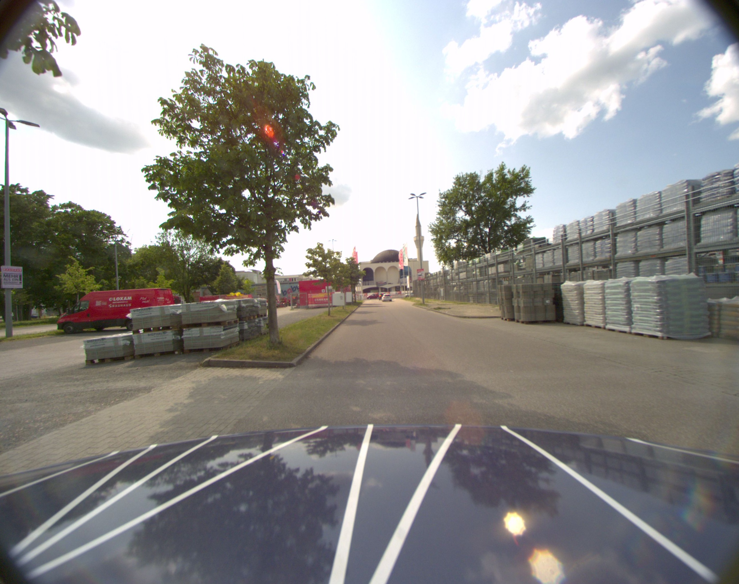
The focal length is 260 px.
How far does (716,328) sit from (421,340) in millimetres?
7484

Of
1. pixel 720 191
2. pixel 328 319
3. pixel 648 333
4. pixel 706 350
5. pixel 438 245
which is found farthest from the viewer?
pixel 438 245

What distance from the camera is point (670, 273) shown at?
9.16m

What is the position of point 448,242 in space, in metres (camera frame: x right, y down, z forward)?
(13.82, -9.26, 46.06)

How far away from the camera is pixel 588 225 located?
12570mm

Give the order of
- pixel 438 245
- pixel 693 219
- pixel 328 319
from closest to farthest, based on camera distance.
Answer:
1. pixel 693 219
2. pixel 328 319
3. pixel 438 245

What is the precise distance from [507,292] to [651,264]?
16.3ft

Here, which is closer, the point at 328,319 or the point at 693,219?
the point at 693,219

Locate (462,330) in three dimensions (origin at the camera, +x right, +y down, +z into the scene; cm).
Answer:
(385, 149, 1099)

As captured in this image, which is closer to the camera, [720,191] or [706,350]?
[706,350]

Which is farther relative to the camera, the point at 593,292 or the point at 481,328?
the point at 481,328

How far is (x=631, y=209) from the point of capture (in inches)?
414

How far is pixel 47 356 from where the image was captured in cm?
963

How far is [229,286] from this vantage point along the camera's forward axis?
35.6 m

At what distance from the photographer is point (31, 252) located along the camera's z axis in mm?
42672

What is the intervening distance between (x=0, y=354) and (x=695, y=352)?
75.5 feet

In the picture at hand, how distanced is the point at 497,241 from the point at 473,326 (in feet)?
115

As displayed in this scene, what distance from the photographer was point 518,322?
10952 mm

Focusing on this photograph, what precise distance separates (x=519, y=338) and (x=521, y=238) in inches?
1515

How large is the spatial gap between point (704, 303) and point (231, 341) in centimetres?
1422

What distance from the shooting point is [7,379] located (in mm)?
6597

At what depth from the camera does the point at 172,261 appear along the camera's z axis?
59.4 meters

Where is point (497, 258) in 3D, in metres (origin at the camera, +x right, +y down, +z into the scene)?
(10.81, -3.07, 22.10)
